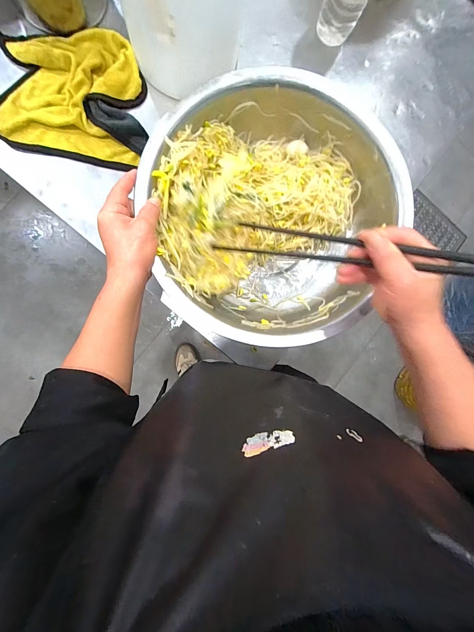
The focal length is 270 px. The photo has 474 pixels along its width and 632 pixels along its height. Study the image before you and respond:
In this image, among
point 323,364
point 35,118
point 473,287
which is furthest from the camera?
point 323,364

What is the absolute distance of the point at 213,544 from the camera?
0.14m

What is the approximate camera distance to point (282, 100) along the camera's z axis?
0.37 meters

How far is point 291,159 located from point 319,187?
0.07 m

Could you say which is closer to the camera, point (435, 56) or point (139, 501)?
point (139, 501)

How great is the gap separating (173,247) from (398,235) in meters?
0.26

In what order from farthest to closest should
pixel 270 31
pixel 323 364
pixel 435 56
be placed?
pixel 323 364
pixel 435 56
pixel 270 31

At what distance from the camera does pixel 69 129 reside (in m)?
0.41

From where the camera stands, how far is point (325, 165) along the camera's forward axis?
0.42 meters

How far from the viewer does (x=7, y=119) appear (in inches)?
15.51

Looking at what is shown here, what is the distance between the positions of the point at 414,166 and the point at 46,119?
1.983 ft

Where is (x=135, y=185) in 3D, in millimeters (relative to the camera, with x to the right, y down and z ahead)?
(-125, -160, 336)

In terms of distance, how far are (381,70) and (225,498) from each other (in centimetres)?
67.9

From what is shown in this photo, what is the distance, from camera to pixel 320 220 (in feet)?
1.36

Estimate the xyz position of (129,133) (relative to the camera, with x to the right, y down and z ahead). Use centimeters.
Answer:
(-15.8, -26.8, 40.2)

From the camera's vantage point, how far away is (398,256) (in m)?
0.26

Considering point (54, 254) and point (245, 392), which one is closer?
point (245, 392)

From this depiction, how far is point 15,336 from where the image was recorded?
115.5 centimetres

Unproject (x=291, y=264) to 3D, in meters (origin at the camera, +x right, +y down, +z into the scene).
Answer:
(0.090, -0.085, 0.453)

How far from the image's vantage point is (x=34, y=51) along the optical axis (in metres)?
0.38

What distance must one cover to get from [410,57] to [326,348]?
1.02 m

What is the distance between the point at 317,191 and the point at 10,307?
1.30m
